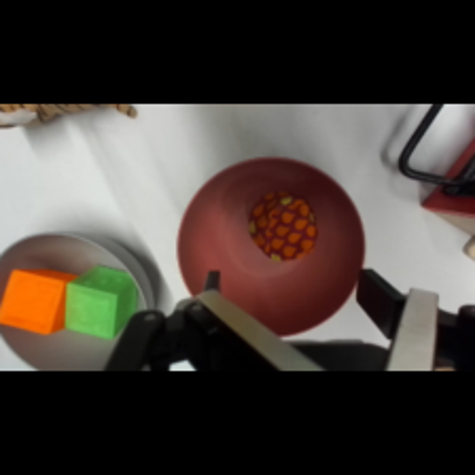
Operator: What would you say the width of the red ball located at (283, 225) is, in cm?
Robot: about 6.7 cm
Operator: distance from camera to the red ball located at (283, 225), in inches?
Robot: about 10.1 in
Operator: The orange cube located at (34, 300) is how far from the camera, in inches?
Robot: about 10.4 in
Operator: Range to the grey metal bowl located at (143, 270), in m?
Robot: about 0.293 m
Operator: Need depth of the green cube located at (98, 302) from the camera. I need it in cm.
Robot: about 27.4 cm
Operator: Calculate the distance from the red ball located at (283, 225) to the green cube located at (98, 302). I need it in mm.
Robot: about 211 mm
